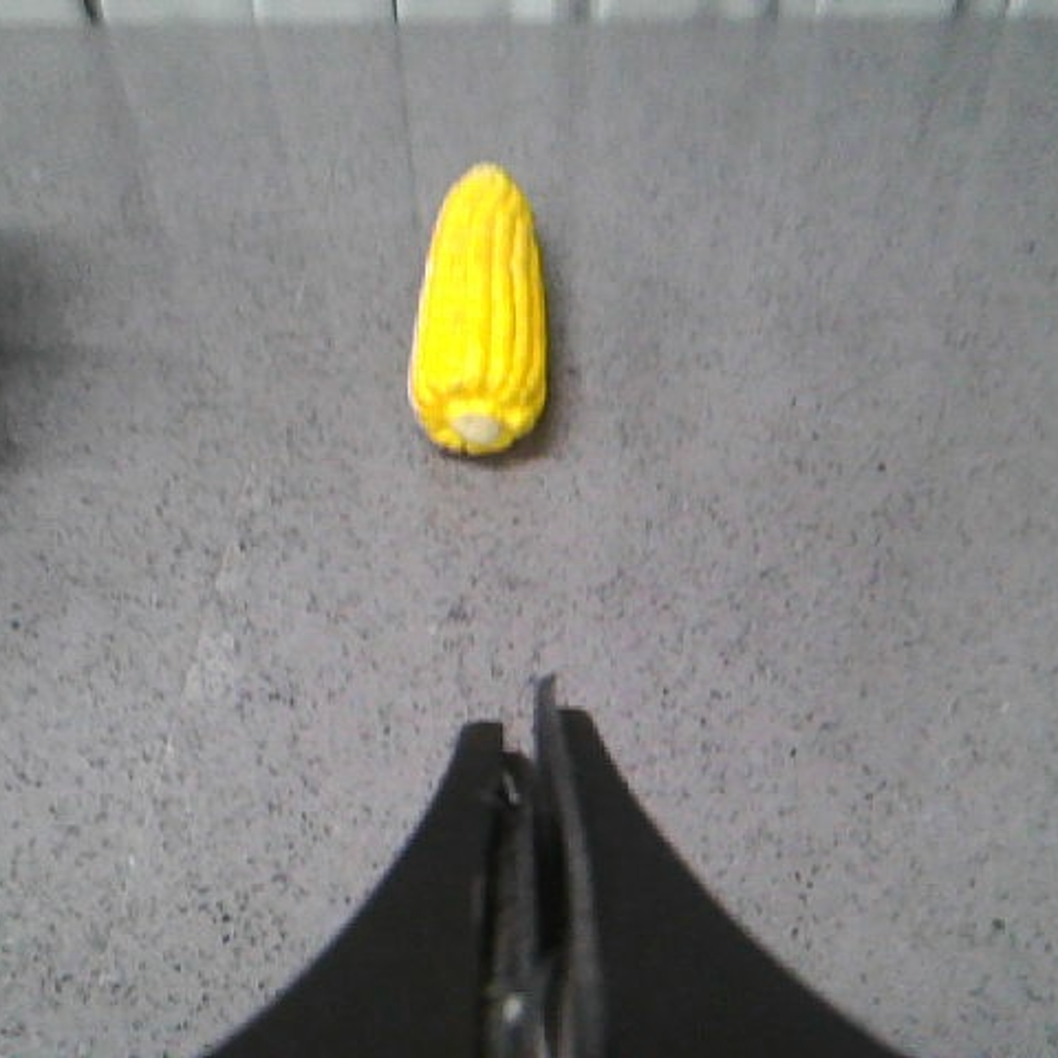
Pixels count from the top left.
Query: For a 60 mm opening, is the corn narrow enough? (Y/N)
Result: Y.
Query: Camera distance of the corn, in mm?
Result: 398 mm or so.
